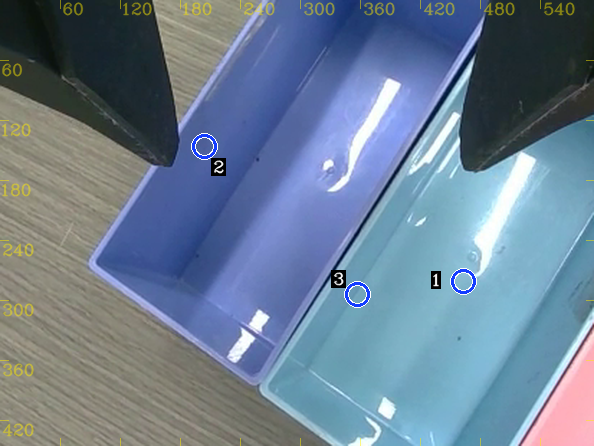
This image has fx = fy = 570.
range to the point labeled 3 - 24.5 centimetres
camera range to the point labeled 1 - 23.8 centimetres
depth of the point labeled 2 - 21.8 centimetres
